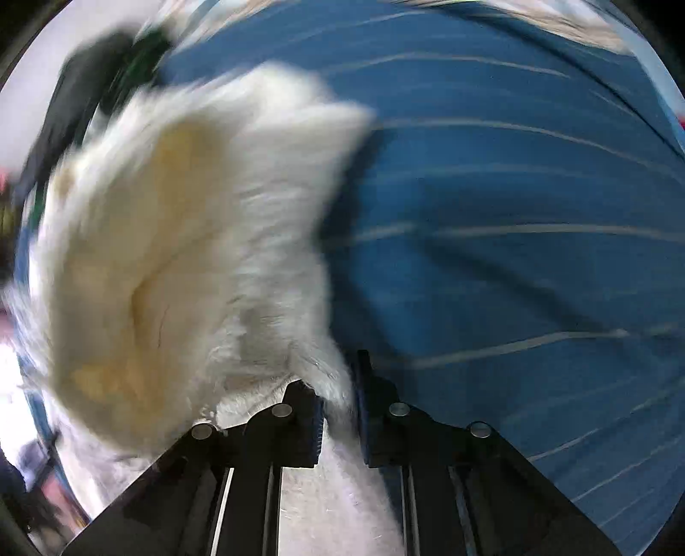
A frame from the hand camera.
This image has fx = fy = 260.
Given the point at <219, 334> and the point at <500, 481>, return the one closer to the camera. The point at <500, 481>.
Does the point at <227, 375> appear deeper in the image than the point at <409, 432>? Yep.
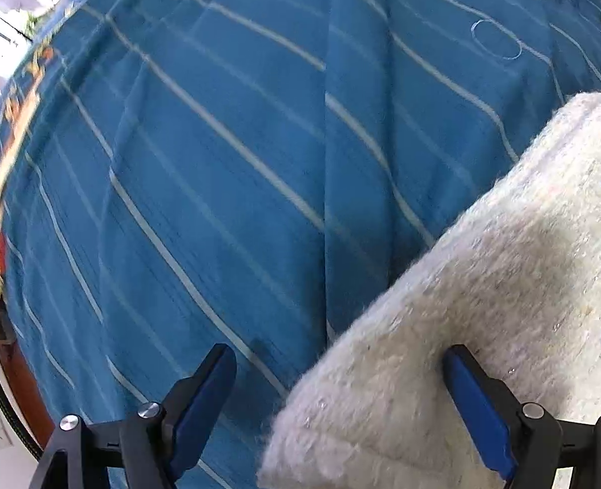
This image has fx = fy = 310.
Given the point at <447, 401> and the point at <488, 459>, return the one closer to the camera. The point at <488, 459>.
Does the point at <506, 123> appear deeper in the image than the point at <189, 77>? Nope.
